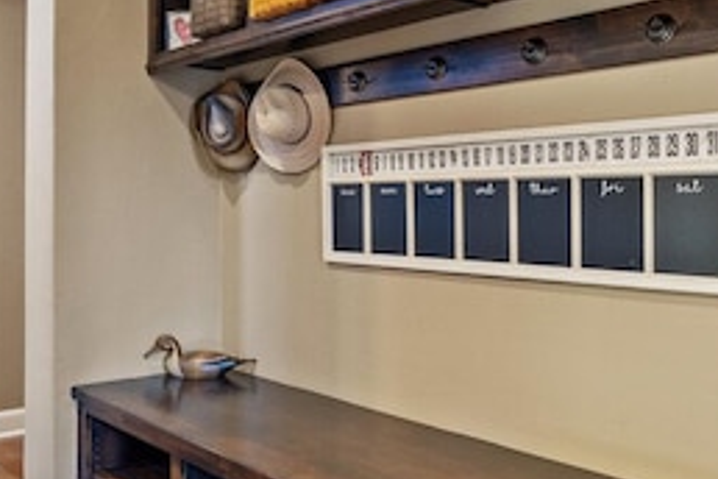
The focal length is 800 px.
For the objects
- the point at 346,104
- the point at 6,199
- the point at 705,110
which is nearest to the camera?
the point at 705,110

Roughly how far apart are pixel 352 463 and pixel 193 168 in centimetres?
141

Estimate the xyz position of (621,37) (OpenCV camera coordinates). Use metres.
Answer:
(0.59, -0.46, 1.90)

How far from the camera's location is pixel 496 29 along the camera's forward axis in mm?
2137

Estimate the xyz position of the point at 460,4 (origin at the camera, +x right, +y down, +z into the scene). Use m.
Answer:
(0.25, -0.60, 2.07)

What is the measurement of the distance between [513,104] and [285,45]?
0.81 metres

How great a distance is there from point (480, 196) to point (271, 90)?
0.87 m

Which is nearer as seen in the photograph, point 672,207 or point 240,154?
point 672,207

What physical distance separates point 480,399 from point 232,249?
1.19 m

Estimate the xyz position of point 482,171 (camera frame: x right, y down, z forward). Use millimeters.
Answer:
(318, -186, 2188)

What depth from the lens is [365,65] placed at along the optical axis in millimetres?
2464

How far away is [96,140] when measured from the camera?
2.70 metres

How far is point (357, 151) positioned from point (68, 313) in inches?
44.3

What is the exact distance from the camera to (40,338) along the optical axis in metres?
2.71

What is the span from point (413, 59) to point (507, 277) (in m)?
0.68

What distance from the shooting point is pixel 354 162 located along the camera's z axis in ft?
8.28

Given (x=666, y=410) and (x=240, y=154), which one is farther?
(x=240, y=154)

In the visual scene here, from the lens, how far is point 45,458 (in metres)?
2.67

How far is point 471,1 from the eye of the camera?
2.04 meters

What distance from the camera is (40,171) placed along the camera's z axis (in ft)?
8.84

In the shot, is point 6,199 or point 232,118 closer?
point 232,118

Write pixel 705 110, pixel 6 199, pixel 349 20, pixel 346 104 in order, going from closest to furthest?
pixel 705 110, pixel 349 20, pixel 346 104, pixel 6 199

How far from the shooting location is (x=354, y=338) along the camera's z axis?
2561 millimetres
